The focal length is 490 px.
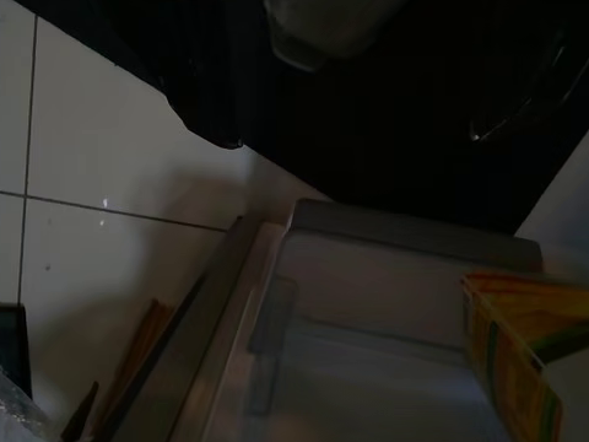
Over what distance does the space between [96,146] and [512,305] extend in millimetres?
546

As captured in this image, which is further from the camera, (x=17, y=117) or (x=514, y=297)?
(x=17, y=117)

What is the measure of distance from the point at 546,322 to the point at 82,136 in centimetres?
58.1

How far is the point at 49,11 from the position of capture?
58.8 centimetres

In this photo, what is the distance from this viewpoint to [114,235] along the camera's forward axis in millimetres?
659

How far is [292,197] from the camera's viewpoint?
0.640 metres

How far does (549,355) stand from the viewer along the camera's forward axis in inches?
7.93

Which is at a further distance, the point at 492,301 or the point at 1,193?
the point at 1,193

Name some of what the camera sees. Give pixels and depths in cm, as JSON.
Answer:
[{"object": "carton", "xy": [585, 379], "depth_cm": 18.2}]

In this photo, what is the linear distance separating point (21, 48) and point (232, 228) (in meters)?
0.350

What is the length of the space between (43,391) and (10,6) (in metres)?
0.519

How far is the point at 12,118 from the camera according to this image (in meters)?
0.622

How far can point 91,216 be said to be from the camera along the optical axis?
0.654m

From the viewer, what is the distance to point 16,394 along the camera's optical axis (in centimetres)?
35.4

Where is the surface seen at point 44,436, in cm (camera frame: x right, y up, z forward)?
(-15.3, -13.2, 30.8)

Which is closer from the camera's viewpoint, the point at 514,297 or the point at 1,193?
the point at 514,297

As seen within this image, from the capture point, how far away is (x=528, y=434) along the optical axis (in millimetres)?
213

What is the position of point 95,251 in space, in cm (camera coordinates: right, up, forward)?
(-26.8, -4.0, 66.6)
